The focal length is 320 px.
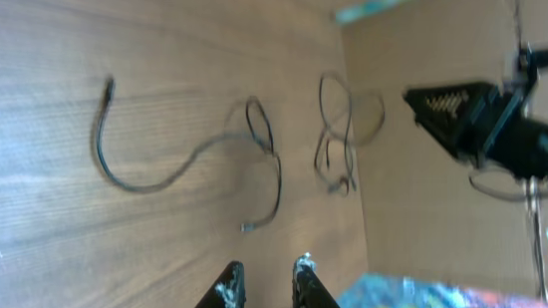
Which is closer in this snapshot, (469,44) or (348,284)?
(469,44)

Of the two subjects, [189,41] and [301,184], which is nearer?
[189,41]

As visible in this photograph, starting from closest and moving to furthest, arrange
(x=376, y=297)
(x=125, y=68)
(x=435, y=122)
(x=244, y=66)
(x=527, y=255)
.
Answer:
(x=435, y=122)
(x=125, y=68)
(x=244, y=66)
(x=527, y=255)
(x=376, y=297)

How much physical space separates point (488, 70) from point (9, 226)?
0.989 meters

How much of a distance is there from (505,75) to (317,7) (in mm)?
513

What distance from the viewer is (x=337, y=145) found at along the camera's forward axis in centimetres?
95.0

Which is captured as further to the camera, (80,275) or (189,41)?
(189,41)

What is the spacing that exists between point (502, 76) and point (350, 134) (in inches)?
16.27

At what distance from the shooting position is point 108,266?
0.429 m

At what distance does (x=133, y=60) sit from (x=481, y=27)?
81.9 centimetres

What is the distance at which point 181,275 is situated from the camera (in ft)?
1.684

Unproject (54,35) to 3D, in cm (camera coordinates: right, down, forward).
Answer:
(-27.8, -15.0, 41.0)

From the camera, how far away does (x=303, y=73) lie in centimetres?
84.9

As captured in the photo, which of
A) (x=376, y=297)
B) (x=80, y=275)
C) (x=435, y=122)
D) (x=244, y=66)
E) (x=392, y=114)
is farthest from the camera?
(x=376, y=297)

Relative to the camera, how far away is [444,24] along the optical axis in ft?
2.839

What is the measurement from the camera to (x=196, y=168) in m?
0.559

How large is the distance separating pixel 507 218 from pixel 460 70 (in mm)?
396

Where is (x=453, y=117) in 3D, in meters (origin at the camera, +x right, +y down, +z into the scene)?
(0.188, -0.038, 0.338)

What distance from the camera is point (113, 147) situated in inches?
17.81

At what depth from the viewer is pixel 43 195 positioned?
0.382 metres

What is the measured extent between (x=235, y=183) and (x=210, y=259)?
14.7 centimetres

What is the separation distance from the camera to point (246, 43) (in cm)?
69.1

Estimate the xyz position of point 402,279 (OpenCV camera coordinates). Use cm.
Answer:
(39.6, 38.8, 98.7)
